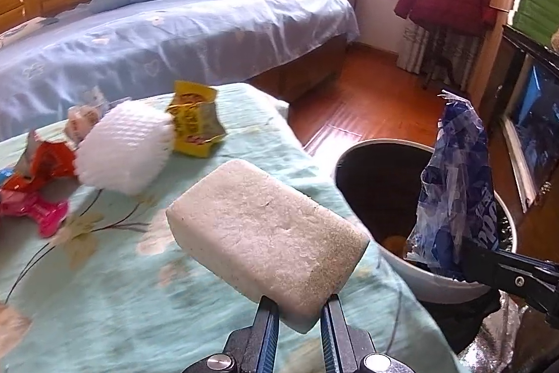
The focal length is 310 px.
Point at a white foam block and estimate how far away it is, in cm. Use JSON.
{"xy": [265, 237], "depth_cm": 12.5}
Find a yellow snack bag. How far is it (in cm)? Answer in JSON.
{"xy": [194, 126], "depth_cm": 24.4}
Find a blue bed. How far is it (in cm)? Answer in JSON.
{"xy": [149, 54], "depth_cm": 50.5}
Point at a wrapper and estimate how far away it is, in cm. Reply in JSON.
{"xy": [457, 201], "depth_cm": 15.2}
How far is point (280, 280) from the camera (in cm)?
11.4
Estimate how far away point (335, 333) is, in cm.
9.3
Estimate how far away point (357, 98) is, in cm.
154.4
